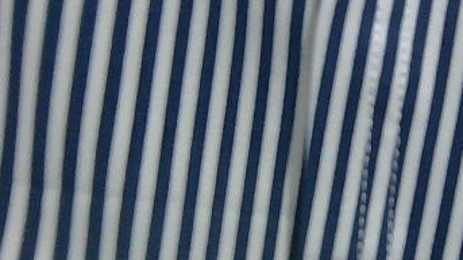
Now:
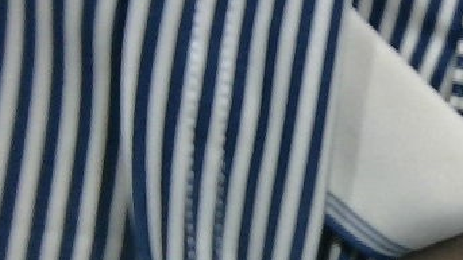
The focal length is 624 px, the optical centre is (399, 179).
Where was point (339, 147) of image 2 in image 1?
out of view
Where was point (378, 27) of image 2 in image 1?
out of view
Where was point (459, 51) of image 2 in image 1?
out of view
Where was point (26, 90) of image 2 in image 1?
[237, 80]
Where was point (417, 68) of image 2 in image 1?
out of view
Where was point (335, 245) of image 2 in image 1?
out of view
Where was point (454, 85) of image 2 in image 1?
out of view
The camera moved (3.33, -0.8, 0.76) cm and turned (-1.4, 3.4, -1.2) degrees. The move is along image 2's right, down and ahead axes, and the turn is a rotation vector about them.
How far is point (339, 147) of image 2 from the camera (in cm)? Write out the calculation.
Same point in image 1: out of view, so can't triangulate
Depth: about 14.0 cm
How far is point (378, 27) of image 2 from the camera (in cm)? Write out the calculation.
Same point in image 1: out of view, so can't triangulate
Depth: about 14.8 cm
